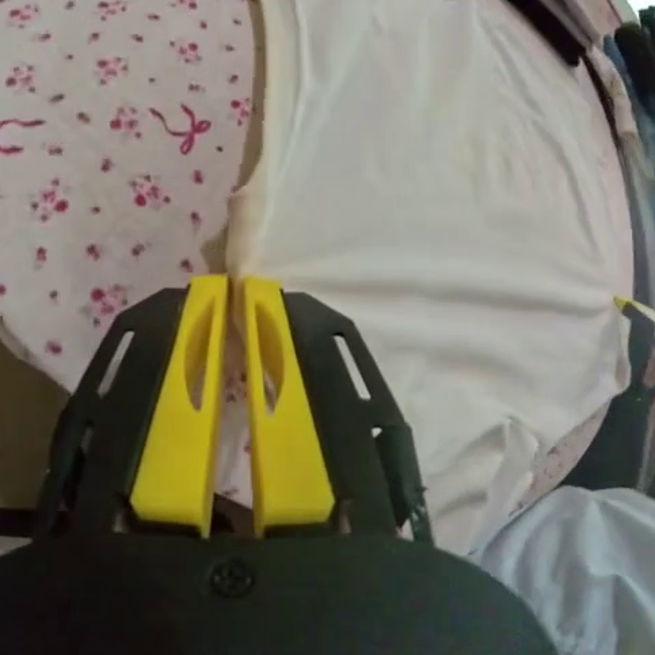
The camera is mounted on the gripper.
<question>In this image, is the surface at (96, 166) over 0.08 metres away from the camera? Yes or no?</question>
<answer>Yes.</answer>
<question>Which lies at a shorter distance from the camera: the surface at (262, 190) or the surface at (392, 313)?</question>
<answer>surface at (262, 190)</answer>
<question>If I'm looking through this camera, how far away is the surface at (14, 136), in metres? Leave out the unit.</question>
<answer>0.113</answer>
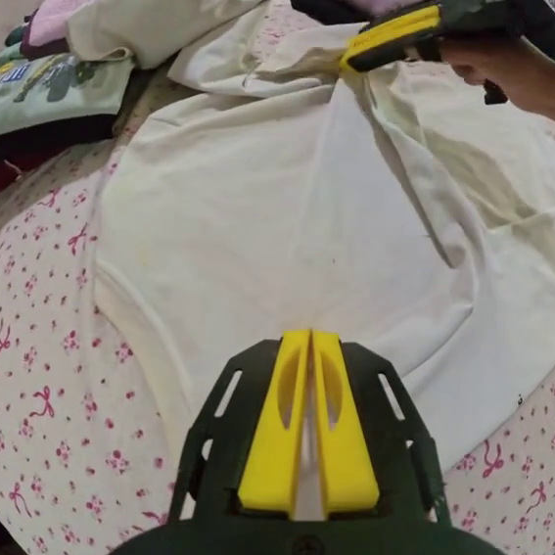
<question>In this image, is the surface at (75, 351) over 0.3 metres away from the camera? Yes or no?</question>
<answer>No.</answer>
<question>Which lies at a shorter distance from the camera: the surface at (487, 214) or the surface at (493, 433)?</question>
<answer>surface at (493, 433)</answer>
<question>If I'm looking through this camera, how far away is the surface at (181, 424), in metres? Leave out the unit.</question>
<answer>0.150</answer>
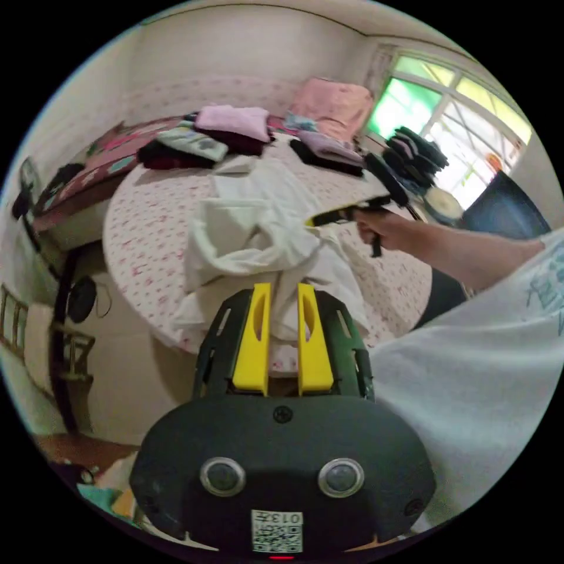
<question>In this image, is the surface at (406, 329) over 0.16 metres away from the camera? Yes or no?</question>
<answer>Yes.</answer>
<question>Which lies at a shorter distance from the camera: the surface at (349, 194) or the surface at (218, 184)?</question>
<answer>surface at (218, 184)</answer>
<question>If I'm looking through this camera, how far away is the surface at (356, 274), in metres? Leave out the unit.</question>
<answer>0.336</answer>
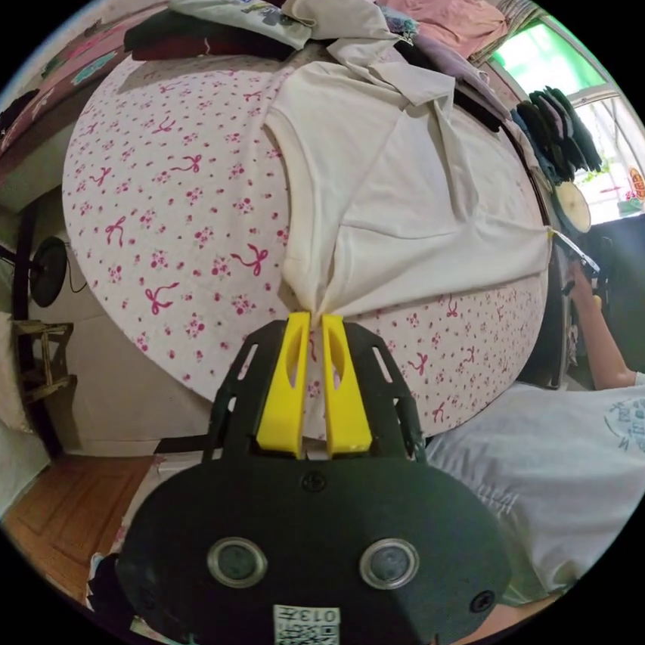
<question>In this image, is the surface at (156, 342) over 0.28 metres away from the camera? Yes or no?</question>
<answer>No.</answer>
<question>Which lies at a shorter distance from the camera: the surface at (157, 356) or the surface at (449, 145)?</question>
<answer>surface at (157, 356)</answer>
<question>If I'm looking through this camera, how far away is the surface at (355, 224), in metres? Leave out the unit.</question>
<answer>0.202</answer>
